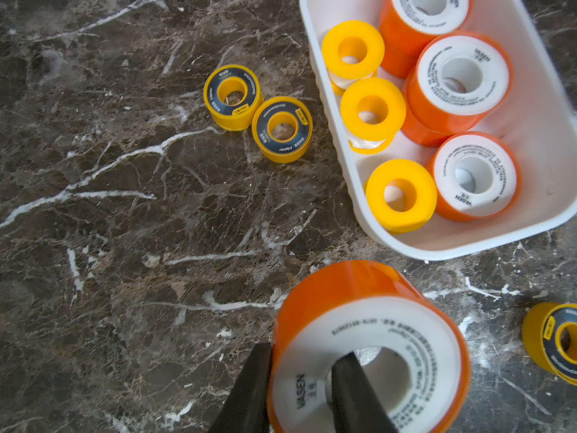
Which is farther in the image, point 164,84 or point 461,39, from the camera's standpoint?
point 164,84

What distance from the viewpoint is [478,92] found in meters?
0.180

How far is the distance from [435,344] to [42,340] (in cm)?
31.3

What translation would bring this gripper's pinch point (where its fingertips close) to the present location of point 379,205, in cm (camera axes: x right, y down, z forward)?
(7.1, -5.9, 10.1)

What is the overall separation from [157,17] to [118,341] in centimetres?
31.5

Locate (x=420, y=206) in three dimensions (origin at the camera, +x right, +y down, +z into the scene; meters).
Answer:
(0.108, -0.007, 0.193)

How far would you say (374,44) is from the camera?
0.723ft

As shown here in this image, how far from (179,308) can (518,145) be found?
32.1 cm

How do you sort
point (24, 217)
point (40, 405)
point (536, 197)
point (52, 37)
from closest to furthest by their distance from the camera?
point (536, 197) → point (40, 405) → point (24, 217) → point (52, 37)

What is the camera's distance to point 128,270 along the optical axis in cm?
23.1

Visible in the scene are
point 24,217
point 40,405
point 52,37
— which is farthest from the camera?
point 52,37

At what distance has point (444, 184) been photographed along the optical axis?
196mm

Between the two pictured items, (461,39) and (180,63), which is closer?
(461,39)

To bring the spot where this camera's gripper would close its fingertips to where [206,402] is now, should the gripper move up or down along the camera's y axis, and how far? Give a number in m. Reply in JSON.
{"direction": "down", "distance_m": 0.097}

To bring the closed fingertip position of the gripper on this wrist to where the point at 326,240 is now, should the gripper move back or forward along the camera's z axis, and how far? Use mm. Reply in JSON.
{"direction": "forward", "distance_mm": 127}

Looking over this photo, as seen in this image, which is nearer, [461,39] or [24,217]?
[461,39]

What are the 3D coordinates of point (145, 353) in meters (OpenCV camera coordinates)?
(-0.124, 0.112, 0.218)

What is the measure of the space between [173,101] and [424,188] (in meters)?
0.256

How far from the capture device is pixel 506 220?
0.583 feet

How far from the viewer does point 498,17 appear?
7.43 inches

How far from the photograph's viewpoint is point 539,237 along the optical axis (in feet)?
0.683

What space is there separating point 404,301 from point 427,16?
23.6 cm

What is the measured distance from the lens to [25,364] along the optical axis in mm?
224

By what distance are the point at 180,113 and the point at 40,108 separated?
0.492ft

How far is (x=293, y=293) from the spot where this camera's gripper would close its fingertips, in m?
0.022

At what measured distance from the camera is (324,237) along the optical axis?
22.3cm

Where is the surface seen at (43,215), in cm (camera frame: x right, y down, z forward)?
(-23.6, -0.1, 24.6)
